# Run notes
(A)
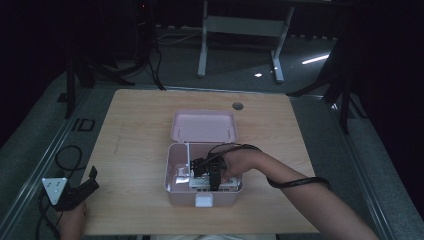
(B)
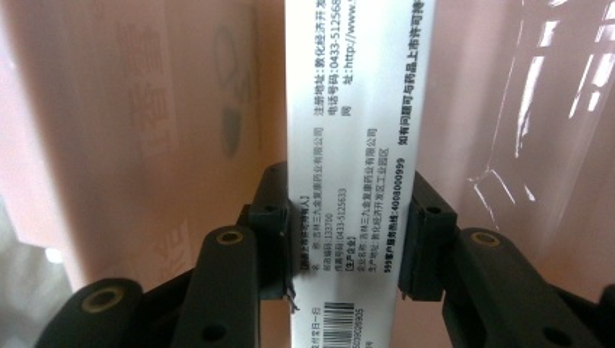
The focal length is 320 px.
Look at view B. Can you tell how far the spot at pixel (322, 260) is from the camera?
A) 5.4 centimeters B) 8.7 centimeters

B

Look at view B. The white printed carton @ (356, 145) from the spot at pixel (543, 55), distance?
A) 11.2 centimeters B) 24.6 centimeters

A

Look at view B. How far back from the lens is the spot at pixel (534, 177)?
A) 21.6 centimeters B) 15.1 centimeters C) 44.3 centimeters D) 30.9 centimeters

B

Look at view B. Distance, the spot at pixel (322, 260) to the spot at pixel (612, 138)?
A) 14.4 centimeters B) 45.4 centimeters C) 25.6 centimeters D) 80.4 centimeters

A

